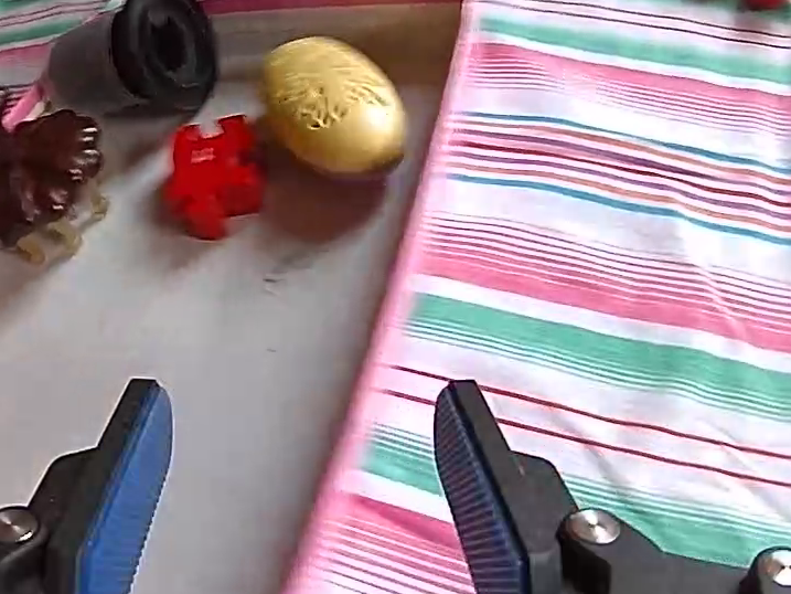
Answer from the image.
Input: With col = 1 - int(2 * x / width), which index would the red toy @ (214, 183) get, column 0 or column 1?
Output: column 1
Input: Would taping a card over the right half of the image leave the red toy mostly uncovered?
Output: yes
